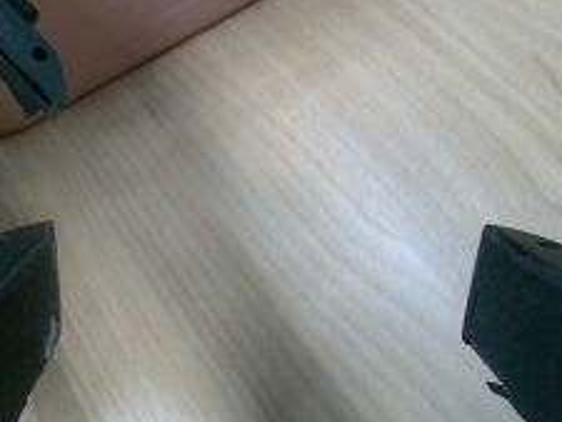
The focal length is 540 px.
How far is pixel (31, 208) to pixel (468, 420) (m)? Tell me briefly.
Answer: Straight-line distance, pixel (31, 208) to pixel (468, 420): 0.181 meters.
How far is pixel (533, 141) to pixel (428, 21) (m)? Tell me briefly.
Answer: Straight-line distance, pixel (533, 141) to pixel (428, 21): 0.075 meters.
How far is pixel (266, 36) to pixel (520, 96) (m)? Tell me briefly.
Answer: Straight-line distance, pixel (266, 36) to pixel (520, 96): 0.111 meters.
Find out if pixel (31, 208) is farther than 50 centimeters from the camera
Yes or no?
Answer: no
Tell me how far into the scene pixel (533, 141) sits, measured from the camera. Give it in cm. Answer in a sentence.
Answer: From the viewpoint of this photo, pixel (533, 141) is 21.0 centimeters away.
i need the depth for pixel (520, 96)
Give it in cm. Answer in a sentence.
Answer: The range from the camera to pixel (520, 96) is 22.1 centimeters.
